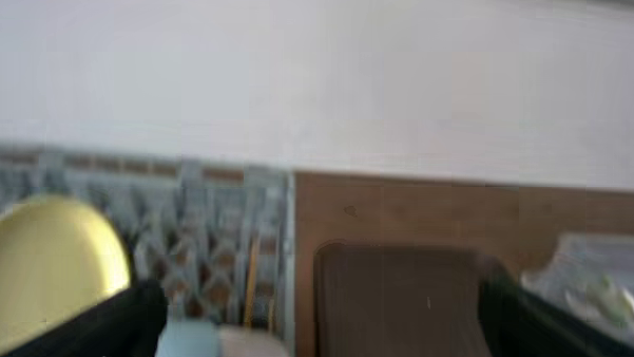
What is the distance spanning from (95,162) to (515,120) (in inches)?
27.90

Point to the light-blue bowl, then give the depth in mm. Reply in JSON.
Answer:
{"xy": [190, 342], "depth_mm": 269}

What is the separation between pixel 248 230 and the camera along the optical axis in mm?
511

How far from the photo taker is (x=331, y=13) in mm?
507

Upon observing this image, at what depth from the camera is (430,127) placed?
639mm

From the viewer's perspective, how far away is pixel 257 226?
51.9cm

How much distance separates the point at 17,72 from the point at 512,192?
91.0cm

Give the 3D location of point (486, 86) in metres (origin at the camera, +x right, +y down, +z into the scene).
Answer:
(0.300, -0.163, 0.598)

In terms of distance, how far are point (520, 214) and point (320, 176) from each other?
0.40 meters

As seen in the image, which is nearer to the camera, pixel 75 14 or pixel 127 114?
pixel 75 14

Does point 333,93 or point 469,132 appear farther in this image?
point 469,132

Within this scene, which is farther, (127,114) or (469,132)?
(469,132)

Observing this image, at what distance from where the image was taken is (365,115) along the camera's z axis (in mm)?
612

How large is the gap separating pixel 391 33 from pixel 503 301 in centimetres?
52.2

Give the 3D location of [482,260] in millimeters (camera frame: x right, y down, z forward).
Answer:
(265, 131, 544)

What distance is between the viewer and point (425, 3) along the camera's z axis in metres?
0.51

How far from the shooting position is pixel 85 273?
0.34 metres

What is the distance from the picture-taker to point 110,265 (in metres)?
0.35
